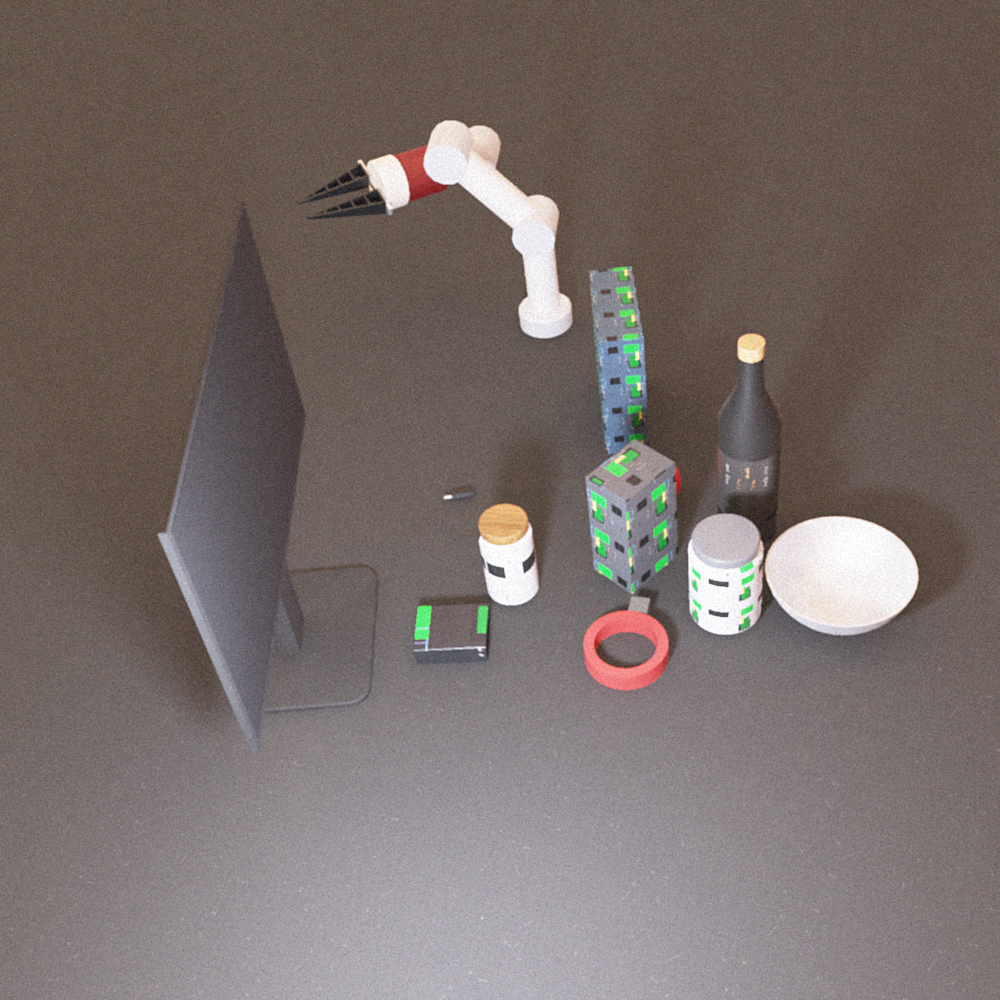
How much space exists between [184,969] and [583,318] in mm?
1134

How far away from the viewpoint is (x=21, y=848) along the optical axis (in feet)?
4.84

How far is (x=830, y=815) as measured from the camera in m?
1.39

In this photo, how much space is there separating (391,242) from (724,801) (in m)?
1.23

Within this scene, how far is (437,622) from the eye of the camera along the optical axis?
5.268 ft

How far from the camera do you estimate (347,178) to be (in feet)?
6.58

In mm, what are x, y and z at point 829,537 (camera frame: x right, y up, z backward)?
(407, -46, -1621)

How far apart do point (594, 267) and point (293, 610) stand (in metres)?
0.85

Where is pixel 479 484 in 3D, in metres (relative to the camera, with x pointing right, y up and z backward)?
(-0.028, 0.021, -1.812)

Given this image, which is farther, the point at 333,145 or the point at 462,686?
the point at 333,145

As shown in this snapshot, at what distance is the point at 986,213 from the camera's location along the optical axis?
2.13 metres

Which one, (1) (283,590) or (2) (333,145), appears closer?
(1) (283,590)

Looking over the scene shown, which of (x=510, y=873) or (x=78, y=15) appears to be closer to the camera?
(x=510, y=873)

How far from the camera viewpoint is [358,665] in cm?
159.5

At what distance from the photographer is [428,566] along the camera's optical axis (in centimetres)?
171.3

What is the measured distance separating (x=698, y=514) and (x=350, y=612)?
47.0 centimetres

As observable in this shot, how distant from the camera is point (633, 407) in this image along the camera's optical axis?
1764mm

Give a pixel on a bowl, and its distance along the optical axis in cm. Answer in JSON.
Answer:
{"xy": [841, 574], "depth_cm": 161.6}
